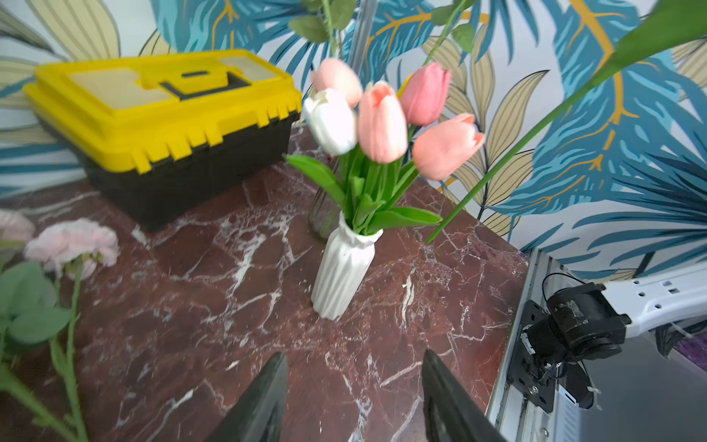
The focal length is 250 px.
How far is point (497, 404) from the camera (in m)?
0.380
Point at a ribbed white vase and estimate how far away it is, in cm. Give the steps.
Position in the image: (350, 252)
Opposite edges: (321, 260), (363, 278)
Apparent span = √((363 − 321)² + (278 − 260)²) = 46 px
Real span ≈ 5.6 cm
Depth = focal length × real span ÷ apparent span = 250 × 5.6 ÷ 46 = 30.4 cm
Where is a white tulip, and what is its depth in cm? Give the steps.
Position in the image: (327, 112)
Opposite edges: (312, 132), (353, 112)
Apparent span = √((353 − 312)² + (132 − 112)²) = 46 px
Real span ≈ 3.1 cm
Depth = focal length × real span ÷ apparent span = 250 × 3.1 ÷ 46 = 16.8 cm
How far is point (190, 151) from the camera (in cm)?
34.9
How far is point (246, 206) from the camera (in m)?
0.488
